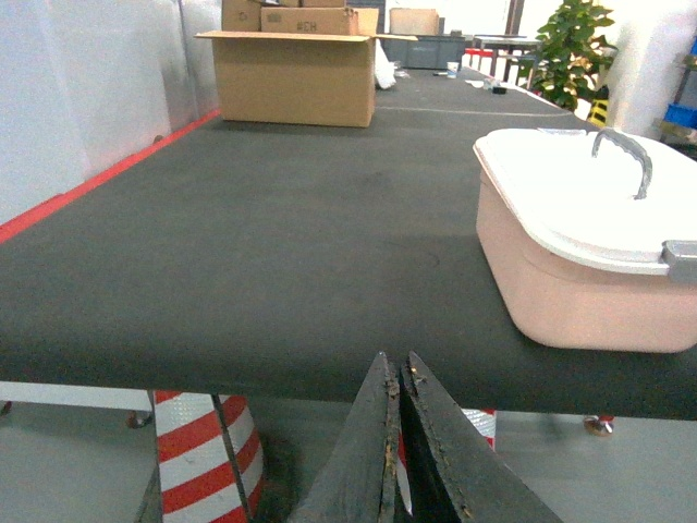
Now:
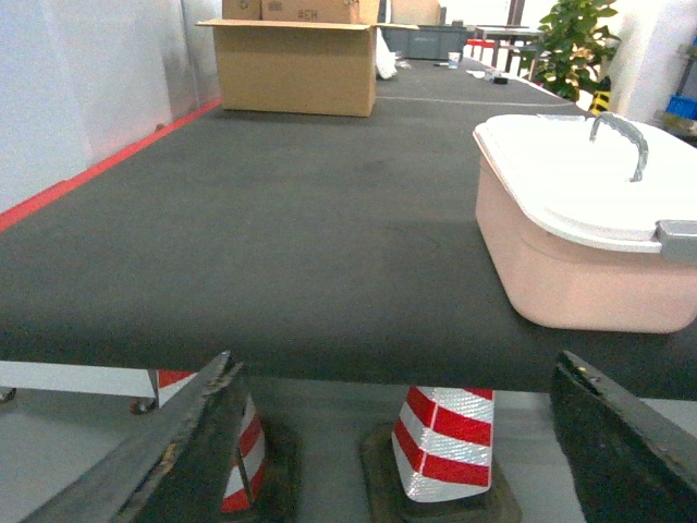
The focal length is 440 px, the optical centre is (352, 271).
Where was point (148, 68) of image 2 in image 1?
[147, 80]
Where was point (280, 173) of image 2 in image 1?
[278, 186]
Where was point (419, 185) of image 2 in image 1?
[419, 198]
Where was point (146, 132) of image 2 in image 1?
[144, 144]
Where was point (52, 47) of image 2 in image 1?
[50, 60]
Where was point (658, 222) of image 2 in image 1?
[664, 243]
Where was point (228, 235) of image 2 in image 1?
[225, 251]
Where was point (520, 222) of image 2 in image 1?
[522, 240]
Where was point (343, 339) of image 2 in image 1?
[342, 359]
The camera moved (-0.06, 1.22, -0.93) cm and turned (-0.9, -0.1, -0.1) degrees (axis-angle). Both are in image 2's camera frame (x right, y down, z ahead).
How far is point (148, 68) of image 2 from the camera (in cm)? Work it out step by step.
Same point in image 1: (147, 80)
Lens distortion: small
With the camera's turn undone = (147, 80) rotated by (0.9, 0.1, 0.1) degrees = (147, 72)
Shift in y = 72 - 68 = 4 px, too small to triangulate
Depth: about 110.1 cm
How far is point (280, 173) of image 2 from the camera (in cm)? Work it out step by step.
Same point in image 1: (278, 186)
Lens distortion: small
With the camera's turn undone = (278, 186) rotated by (0.9, 0.1, 0.1) degrees = (279, 179)
Shift in y = 179 - 173 = 6 px, too small to triangulate
Depth: about 87.5 cm
